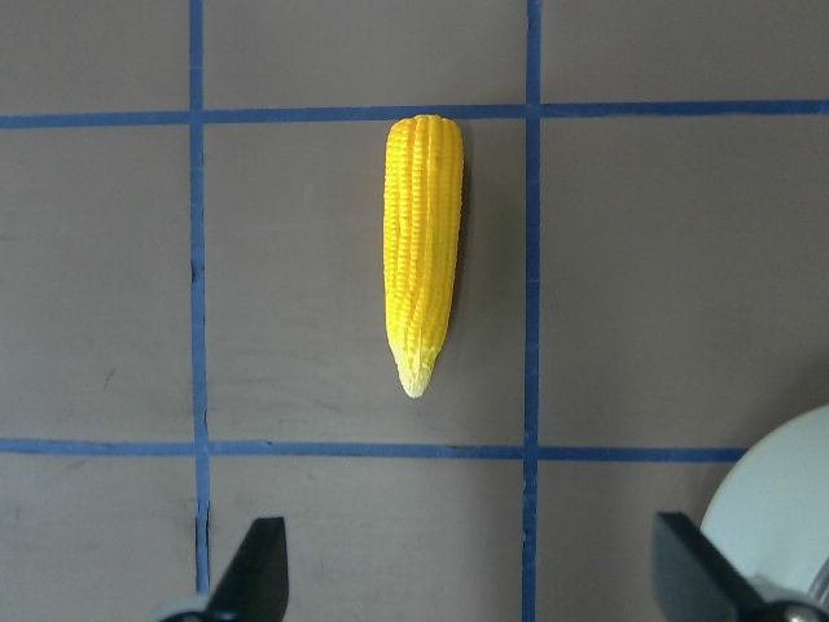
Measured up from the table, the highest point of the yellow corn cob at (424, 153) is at 3.8 cm.
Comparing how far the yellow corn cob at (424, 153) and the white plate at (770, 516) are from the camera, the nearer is the white plate.
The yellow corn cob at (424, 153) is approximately 4.8 cm in width.
